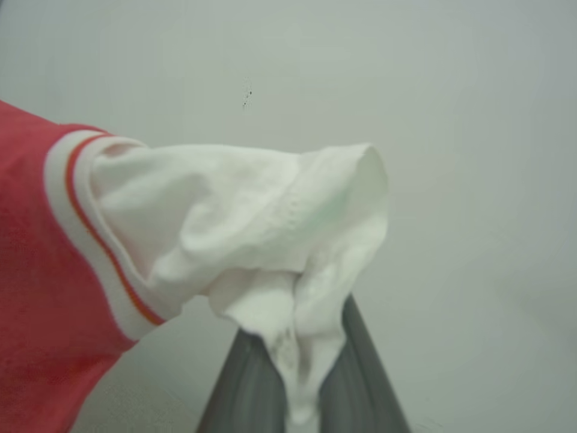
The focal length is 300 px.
Can you tell if the spot at pixel (543,325) is more than 90cm away from the camera?
no
How far does the spot at pixel (370,312) lie from the point of view of this shot?
around 58.6cm
distance camera the spot at pixel (497,128)
around 51.9cm
Check: the spot at pixel (466,189) nearer than 100cm to camera?
yes
I want to know how far the spot at pixel (113,56) is from the camera.
around 66.3cm
What's the z-distance of the spot at pixel (482,239) from the camera?
around 53.6cm
Q: distance between the spot at pixel (367,64) and the spot at pixel (497,128)?
around 27.0cm
